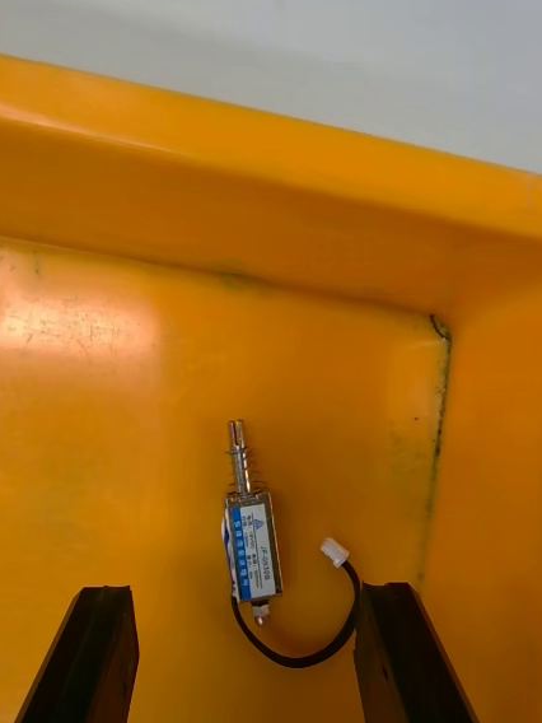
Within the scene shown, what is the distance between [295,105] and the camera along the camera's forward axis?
0.184 m

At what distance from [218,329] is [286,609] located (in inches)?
3.69

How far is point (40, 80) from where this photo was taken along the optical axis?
98 mm

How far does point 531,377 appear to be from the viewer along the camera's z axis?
140 mm

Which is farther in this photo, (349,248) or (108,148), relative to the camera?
(349,248)

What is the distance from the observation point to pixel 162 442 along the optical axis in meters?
0.160

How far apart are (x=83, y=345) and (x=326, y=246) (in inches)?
3.27

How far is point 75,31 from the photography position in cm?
17.3

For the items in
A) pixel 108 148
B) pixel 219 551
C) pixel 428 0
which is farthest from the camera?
pixel 428 0

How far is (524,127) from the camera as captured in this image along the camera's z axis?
20.0 cm

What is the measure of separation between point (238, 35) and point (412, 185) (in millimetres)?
119

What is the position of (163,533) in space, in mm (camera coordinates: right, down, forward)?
(-34, 55, 157)

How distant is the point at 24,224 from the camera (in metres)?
0.148

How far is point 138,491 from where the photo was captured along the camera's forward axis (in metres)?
0.157

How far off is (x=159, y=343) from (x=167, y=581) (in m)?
0.076

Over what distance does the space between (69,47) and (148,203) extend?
0.309ft

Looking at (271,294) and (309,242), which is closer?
(309,242)

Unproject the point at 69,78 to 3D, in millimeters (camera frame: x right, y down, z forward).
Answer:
(-41, -58, 100)

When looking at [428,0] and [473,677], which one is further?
[428,0]

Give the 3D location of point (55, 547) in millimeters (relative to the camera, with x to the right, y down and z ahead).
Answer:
(-67, 58, 151)

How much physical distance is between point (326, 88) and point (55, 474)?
0.167 m

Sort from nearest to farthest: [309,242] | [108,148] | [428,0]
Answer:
[108,148]
[309,242]
[428,0]

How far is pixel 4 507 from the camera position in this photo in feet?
0.490
